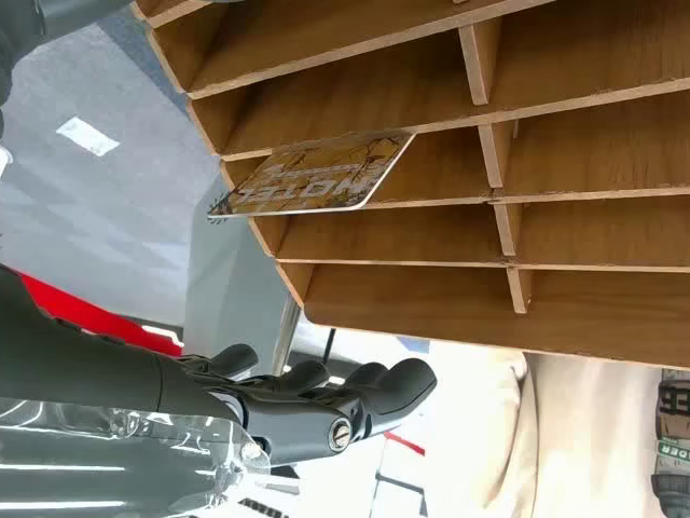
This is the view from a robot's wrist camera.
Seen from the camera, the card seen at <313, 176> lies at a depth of 154 mm.
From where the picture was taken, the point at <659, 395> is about 607 mm away.
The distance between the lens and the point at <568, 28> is 141 mm.
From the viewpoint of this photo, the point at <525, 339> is 190 mm away.
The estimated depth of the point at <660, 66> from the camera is 121 mm.
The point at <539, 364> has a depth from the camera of 589 mm.
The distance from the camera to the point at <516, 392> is 574 mm.
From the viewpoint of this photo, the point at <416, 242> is 198 mm away.
